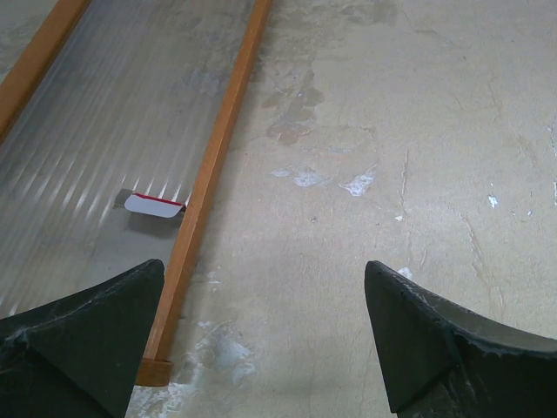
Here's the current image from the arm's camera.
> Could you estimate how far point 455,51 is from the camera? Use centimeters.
27.8
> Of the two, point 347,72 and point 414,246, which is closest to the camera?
point 414,246
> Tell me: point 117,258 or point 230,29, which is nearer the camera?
point 117,258
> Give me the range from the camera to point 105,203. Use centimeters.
23.0
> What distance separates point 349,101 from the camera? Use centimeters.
26.1
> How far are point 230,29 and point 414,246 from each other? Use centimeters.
24.3
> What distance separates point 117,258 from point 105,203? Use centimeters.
4.4
